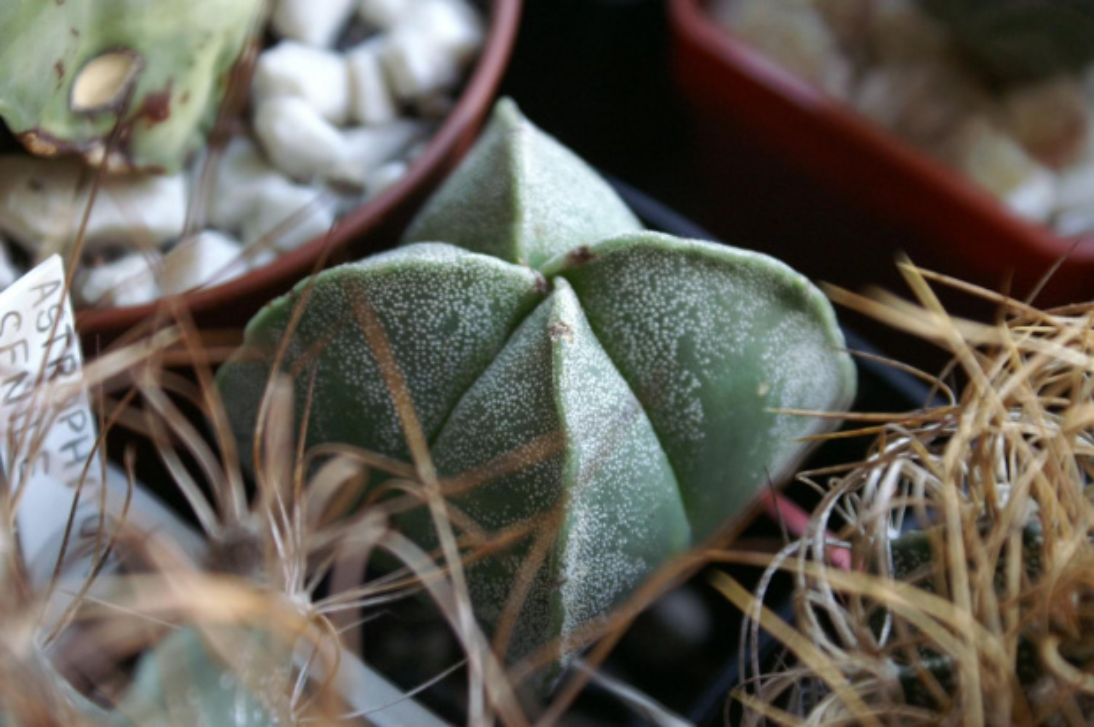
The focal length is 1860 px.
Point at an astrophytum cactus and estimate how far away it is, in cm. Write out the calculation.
Location: (558, 373)
Edge pixels: (267, 309), (828, 426)
Size in pixels = √((828 − 267)² + (426 − 309)²) = 573 px
True size ≈ 4.8 cm
Distance = focal length × true size / size in pixels = 1860 × 4.8 / 573 = 15.6 cm
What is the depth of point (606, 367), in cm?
15.3
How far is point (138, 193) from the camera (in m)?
0.188
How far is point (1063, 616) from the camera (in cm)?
13.7
